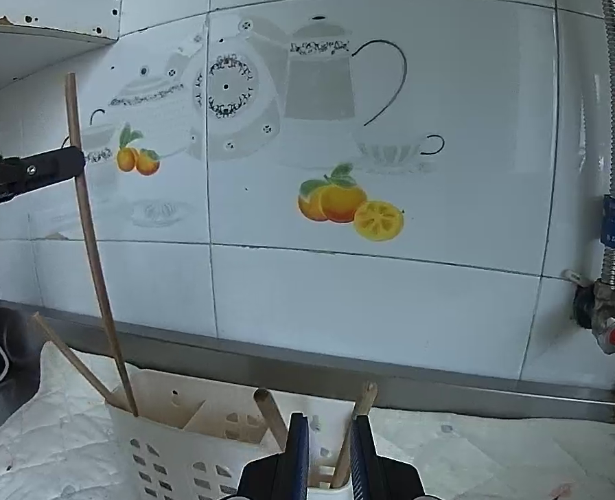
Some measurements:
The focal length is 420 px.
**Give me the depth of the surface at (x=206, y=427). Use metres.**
Somewhere near 0.313 metres.

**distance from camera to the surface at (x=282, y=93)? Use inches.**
It's roughly 15.1 inches from the lens.

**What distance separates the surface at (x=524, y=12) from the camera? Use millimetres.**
It's 297 millimetres away.

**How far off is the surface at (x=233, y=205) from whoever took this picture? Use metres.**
It's about 0.427 metres away.

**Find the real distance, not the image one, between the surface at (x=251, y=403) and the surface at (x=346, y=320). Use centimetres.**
It comes to 14.0 centimetres.

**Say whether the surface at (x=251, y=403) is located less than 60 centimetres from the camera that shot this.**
Yes

